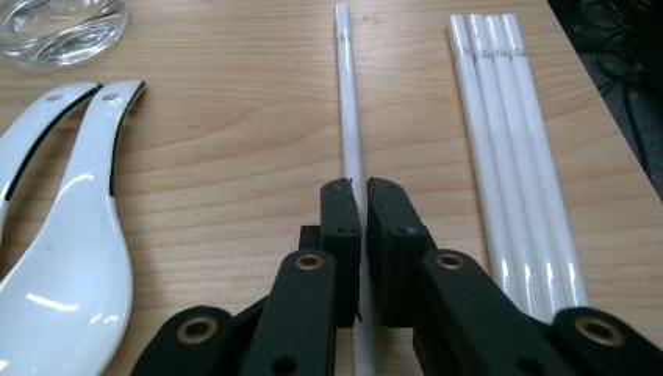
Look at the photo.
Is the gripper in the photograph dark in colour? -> Yes, the gripper is black.
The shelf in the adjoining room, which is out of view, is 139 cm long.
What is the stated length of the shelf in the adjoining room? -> The shelf is stated to be 139 cm long.
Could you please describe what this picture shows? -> A black gripper is positioned around a white chopstick on a wooden table, with white spoons to the left and four more white chopsticks to the right.
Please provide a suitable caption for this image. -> Gripper reaching for a white chopstick
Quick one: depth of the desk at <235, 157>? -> 5.2 in.
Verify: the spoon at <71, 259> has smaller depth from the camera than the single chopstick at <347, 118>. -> Yes.
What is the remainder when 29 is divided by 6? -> The remainder is 5.
